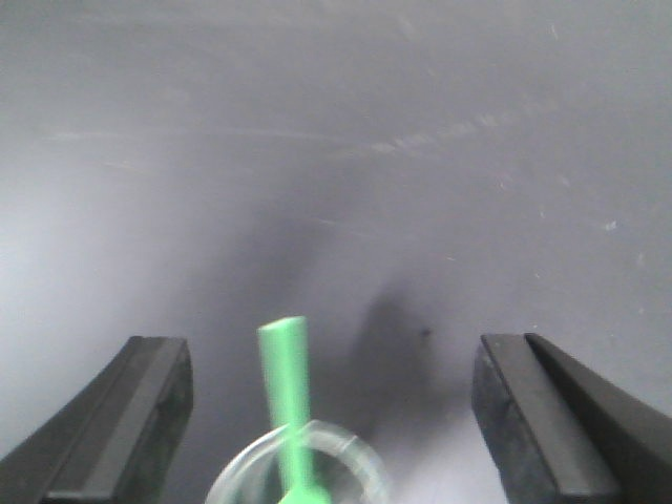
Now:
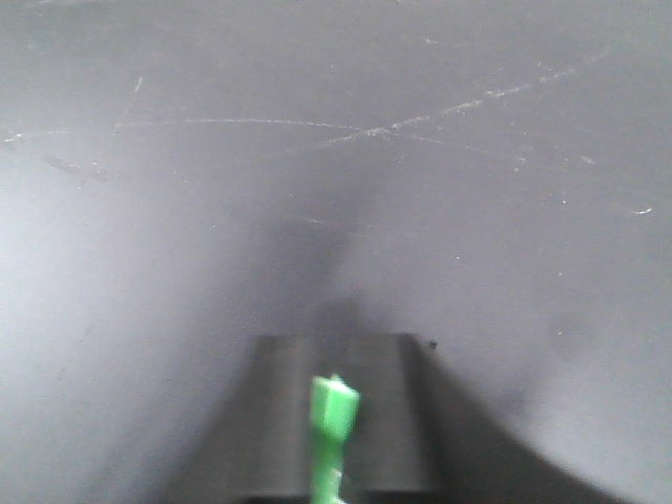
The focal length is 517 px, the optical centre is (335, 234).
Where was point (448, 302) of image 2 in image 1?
[440, 296]
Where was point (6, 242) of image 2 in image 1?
[52, 225]
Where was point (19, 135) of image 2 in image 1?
[67, 133]
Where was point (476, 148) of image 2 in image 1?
[468, 166]
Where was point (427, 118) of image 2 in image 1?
[428, 137]
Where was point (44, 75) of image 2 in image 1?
[91, 81]
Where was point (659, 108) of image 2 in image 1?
[626, 140]
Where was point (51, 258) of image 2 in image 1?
[93, 242]
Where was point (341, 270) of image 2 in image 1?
[348, 264]
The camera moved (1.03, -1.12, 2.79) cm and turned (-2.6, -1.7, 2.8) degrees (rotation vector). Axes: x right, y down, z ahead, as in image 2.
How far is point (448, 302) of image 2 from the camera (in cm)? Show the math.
Same point in image 1: (440, 296)
Lens distortion: small
With the camera's turn undone = (440, 296) rotated by (2.6, 1.7, -2.8) degrees = (458, 267)
Disparity in y = 267 − 302 = -35 px
Pixels from centre = 267 − 234 = 33 px
Depth = (focal length × move down − pixels from centre × move ahead) / disparity = (517 × (-1.12) − 33 × 2.79) / (-35) = (-579.04 − 92.07) / (-35) = -671.11 / (-35) = 19.2 cm
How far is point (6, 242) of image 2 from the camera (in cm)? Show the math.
Same point in image 1: (52, 225)
Lens distortion: small
With the camera's turn undone = (52, 225) rotated by (2.6, 1.7, -2.8) degrees = (71, 215)
Disparity in x = 71 − 6 = 65 px
Pixels from centre = 71 − 335 = -264 px
Depth = (focal length × move right − pixels from centre × move ahead) / disparity = (517 × 1.03 − (-264) × 2.79) / 65 = (532.51 − (-736.56)) / 65 = 1269.07 / 65 = 19.5 cm
